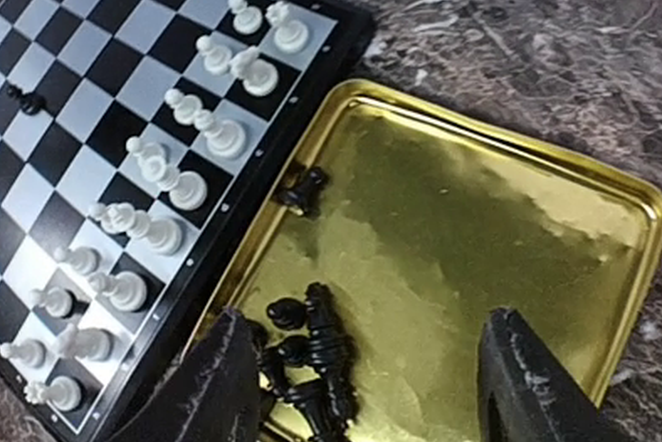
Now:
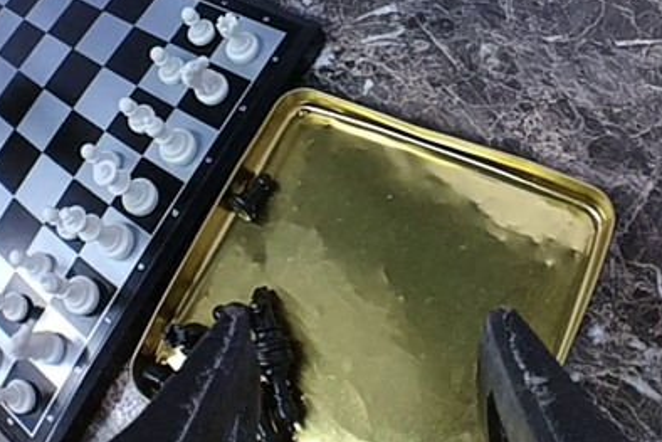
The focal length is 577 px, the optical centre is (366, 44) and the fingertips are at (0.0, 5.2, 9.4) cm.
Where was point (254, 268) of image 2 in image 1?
[306, 263]
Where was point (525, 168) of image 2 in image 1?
[580, 163]
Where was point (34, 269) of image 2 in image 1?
[78, 265]
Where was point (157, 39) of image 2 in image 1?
[201, 26]
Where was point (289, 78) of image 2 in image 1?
[341, 68]
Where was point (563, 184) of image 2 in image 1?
[619, 179]
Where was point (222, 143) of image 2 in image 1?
[273, 136]
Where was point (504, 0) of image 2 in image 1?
out of view
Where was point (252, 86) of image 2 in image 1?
[303, 76]
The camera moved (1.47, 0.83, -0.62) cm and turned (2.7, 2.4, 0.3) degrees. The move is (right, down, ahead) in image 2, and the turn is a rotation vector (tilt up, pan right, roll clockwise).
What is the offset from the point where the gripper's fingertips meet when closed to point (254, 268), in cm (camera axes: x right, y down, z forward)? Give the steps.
Same point in image 1: (306, 263)
Lens distortion: too large to triangulate
Depth ≈ 25.6 cm
Right of the camera ≈ -5.3 cm
Down from the camera ≈ 10.5 cm
Offset = (right, down, depth) − fingertips = (-5.3, 10.5, 25.6) − (0.0, 5.2, 9.4) = (-5.3, 5.3, 16.2) cm
Between the fingers? no
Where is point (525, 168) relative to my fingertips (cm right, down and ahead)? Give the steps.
Same point in image 1: (580, 163)
Lens distortion: too large to triangulate
Depth ≈ 25.2 cm
Right of the camera ≈ 7.2 cm
Down from the camera ≈ 5.6 cm
Offset = (right, down, depth) − fingertips = (7.2, 5.6, 25.2) − (0.0, 5.2, 9.4) = (7.2, 0.4, 15.8) cm
Between the fingers? no
